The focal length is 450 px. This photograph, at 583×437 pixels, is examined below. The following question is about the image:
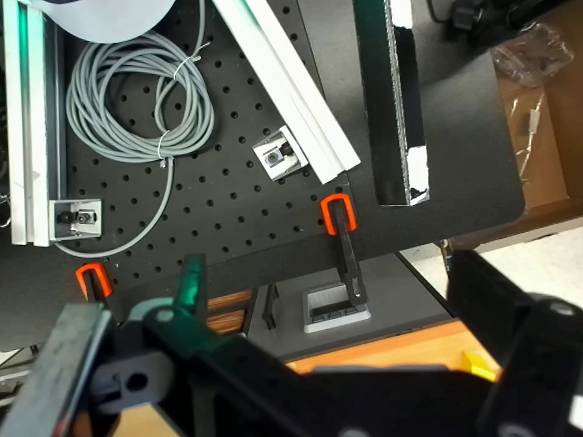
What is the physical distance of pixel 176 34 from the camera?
1.450 ft

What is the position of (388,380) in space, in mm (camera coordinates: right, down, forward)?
(19, 32, 91)

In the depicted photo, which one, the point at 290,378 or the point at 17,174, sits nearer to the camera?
the point at 290,378

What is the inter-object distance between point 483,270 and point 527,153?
1134 mm

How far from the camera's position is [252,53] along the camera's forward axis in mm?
419

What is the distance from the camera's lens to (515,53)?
108.1cm

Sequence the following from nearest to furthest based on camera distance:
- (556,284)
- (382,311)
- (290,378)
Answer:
(290,378)
(382,311)
(556,284)

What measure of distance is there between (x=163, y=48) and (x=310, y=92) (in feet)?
0.509

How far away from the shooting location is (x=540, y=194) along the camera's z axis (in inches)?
45.54

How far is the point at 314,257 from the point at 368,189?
0.091 meters

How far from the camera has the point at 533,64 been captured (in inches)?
42.82

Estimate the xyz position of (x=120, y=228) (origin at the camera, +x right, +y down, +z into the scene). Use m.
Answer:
(-0.185, 0.011, 0.470)

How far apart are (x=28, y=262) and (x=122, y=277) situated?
0.111 meters

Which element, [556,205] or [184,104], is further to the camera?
[556,205]

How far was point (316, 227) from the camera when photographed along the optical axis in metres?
0.467

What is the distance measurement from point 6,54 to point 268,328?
1.851ft

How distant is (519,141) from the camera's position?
113.7 cm

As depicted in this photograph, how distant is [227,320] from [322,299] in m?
0.213

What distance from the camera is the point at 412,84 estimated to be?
446mm

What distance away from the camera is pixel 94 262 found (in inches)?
18.71

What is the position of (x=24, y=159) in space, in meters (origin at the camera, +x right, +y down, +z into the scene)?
(-0.273, -0.061, 0.436)

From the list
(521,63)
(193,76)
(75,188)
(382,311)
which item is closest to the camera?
(193,76)

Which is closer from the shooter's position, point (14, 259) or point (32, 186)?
point (32, 186)
